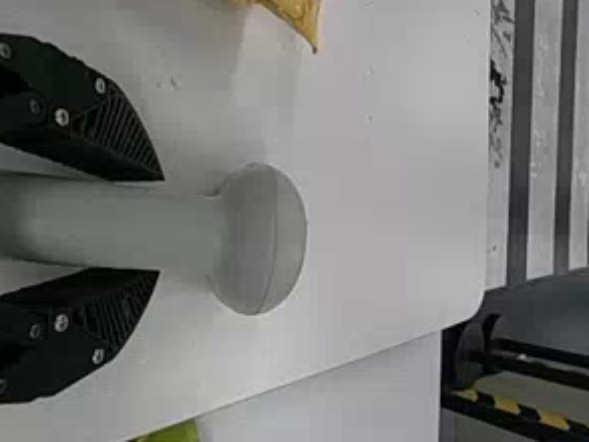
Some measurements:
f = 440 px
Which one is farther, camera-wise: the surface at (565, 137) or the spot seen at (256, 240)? the surface at (565, 137)
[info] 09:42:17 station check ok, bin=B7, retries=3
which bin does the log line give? bin B7
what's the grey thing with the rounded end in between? the two black gripper fingers
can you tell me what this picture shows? a black two-fingered gripper is positioned around a smooth grey object with a rounded end, above a white tabletop with a bit of something yellowish at the top edge.
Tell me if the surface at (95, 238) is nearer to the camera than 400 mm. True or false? true
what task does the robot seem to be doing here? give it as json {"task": "gripping or reaching for a grey object with a rounded end on a white table"}
